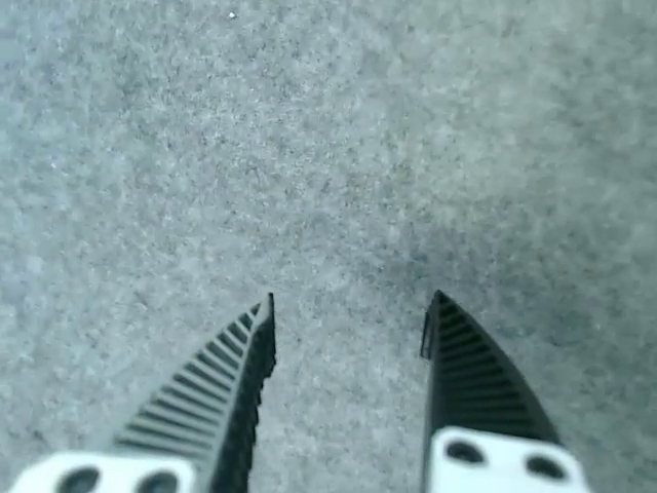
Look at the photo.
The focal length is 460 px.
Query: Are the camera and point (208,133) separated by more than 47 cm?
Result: No.
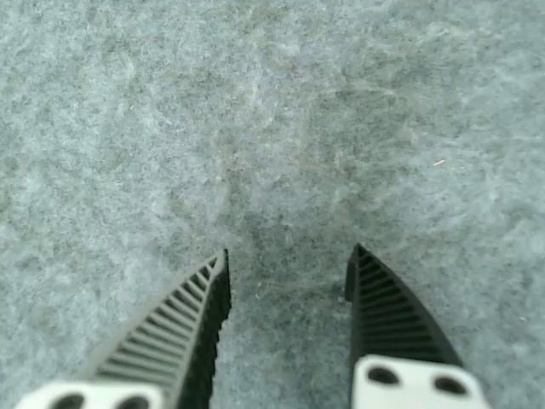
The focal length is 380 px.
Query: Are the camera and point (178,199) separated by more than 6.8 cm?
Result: Yes.
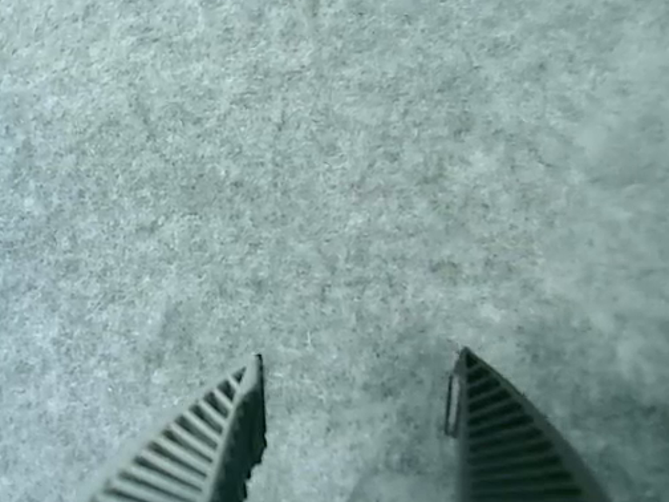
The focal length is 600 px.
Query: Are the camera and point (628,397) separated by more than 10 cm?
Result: Yes.
